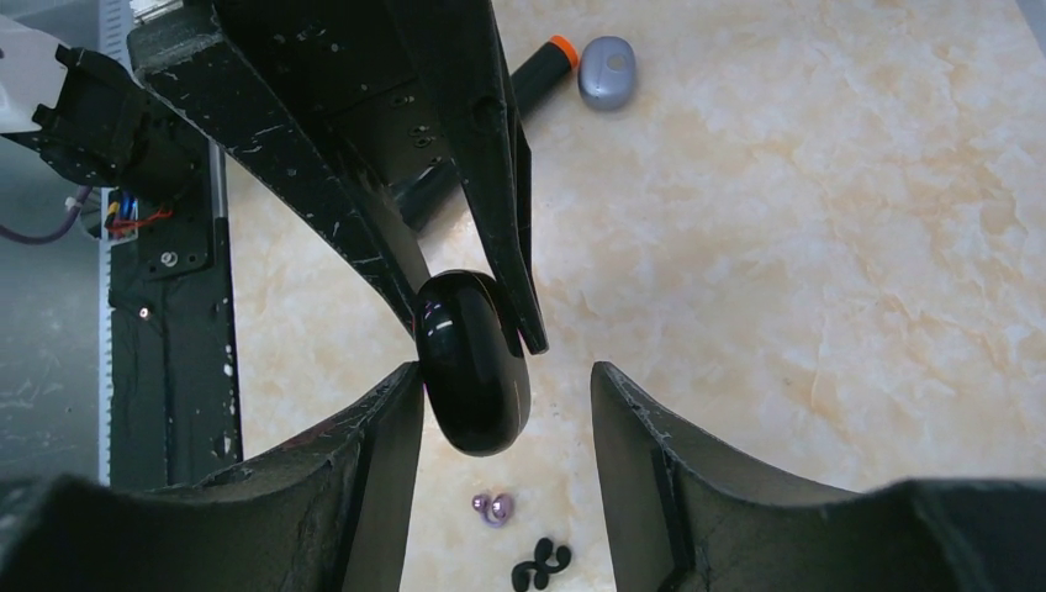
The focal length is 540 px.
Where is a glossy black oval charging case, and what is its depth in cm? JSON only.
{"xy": [466, 336], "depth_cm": 14.3}
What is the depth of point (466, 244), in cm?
45.4
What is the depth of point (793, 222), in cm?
41.8
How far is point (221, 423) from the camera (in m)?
0.45
